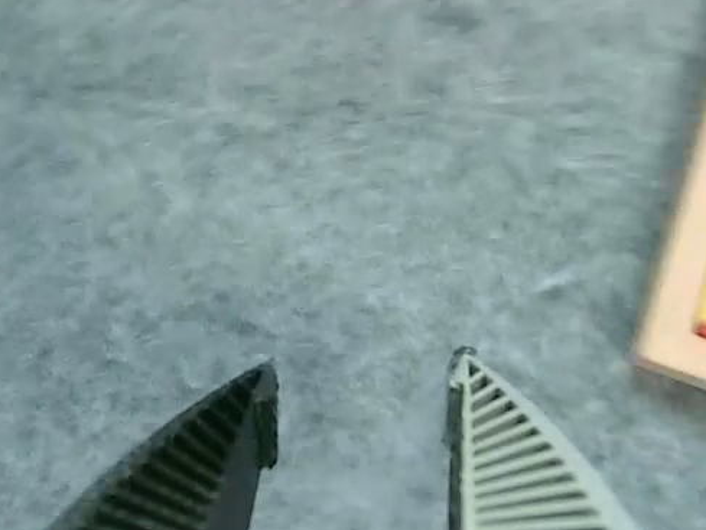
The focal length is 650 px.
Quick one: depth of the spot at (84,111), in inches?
7.5 in
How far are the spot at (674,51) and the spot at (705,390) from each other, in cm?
8.9 cm
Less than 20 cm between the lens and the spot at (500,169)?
yes
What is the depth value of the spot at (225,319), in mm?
167 mm
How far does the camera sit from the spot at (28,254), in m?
0.178 m
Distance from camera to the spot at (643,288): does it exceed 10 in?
no
